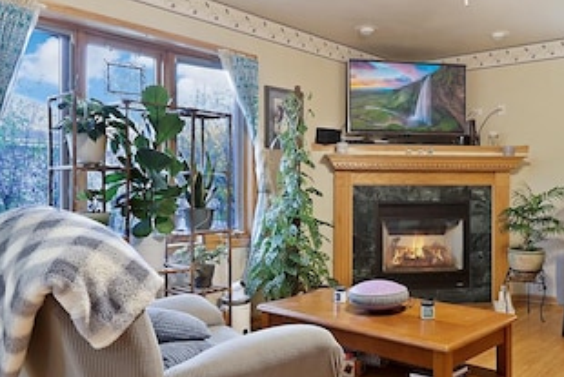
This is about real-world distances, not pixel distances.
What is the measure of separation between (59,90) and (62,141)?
1.23 feet

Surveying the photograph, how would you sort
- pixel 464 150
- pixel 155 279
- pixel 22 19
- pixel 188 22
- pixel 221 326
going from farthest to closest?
pixel 464 150
pixel 188 22
pixel 22 19
pixel 221 326
pixel 155 279

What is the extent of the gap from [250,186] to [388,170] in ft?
4.11

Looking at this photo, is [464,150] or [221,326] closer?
[221,326]

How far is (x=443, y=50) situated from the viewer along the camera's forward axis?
16.6ft

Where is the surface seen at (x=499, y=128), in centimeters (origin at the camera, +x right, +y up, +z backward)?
(210, 58, -492)

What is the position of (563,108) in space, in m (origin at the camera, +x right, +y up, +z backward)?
(2.52, 0.72, -4.47)

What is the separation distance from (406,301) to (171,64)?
7.71ft

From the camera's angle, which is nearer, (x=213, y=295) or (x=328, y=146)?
(x=213, y=295)

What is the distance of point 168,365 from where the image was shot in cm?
192

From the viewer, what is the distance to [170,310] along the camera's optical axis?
91.7 inches

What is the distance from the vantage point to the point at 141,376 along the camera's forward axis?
1498 millimetres

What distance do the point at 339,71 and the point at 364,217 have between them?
54.6 inches

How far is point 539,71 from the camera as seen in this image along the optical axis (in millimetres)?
4611

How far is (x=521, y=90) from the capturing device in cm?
475

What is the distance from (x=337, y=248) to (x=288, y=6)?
2.05 m

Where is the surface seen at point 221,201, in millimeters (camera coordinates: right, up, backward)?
(-429, -95, -4248)

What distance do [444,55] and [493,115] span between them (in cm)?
81

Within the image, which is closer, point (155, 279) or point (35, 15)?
point (155, 279)

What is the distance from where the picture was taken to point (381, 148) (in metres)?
4.76

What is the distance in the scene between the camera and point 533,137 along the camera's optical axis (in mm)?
4679

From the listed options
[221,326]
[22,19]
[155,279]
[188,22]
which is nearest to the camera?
[155,279]

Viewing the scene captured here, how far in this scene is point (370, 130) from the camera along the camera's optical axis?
4.81 meters
